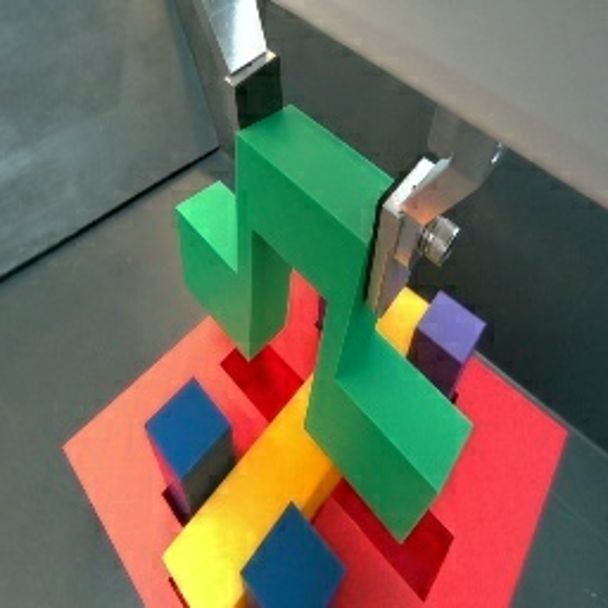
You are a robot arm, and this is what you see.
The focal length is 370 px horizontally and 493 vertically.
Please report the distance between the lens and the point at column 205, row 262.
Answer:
203 mm
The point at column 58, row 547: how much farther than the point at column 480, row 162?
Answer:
158 mm
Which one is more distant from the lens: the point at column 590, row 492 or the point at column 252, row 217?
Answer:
the point at column 590, row 492
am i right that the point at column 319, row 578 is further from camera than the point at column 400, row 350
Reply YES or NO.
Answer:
NO
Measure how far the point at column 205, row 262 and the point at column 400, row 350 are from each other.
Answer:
127 mm
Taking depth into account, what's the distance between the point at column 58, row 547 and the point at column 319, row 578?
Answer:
202 mm
